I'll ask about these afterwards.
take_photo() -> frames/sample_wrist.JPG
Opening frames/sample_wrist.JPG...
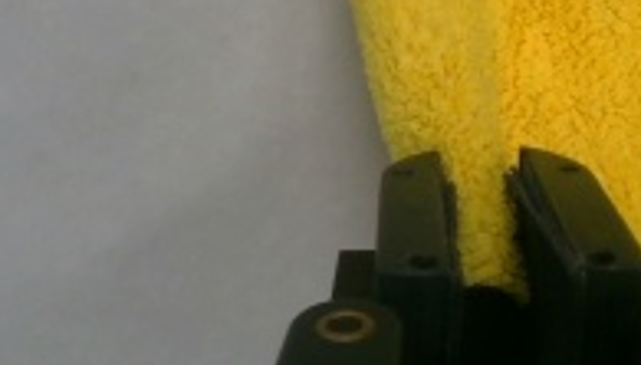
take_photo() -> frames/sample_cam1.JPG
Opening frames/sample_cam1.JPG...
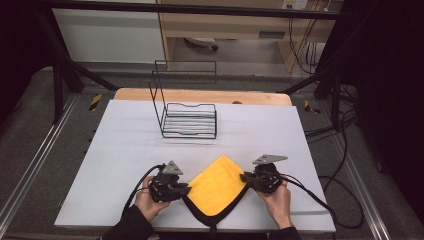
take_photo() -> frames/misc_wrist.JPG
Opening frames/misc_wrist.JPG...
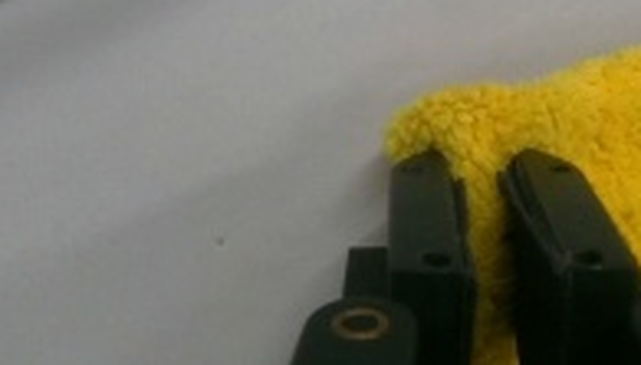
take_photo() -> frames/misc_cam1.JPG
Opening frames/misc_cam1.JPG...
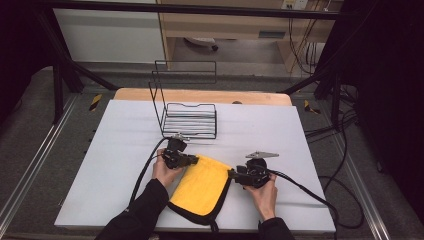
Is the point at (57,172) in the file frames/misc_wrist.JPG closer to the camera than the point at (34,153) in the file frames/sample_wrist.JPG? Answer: Yes
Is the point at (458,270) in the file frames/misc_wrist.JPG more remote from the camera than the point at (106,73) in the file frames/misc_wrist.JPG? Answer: No
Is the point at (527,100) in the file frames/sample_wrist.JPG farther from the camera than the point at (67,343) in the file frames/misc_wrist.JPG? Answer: Yes
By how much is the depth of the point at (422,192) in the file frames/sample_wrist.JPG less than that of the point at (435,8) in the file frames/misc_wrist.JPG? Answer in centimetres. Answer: 4.3 cm
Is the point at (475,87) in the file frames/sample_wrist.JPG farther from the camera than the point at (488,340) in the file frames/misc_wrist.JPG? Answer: Yes
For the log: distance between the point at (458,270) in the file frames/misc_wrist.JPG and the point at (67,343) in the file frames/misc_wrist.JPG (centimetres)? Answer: 5.9 cm
